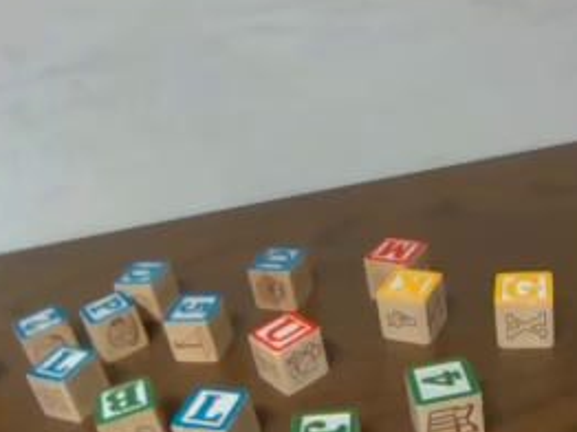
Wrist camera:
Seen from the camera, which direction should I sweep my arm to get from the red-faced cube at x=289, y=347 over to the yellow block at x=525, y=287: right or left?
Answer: Right
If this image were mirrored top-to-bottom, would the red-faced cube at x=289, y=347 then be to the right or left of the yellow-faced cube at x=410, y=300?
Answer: Left
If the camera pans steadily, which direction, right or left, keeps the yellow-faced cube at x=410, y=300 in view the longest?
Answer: Right
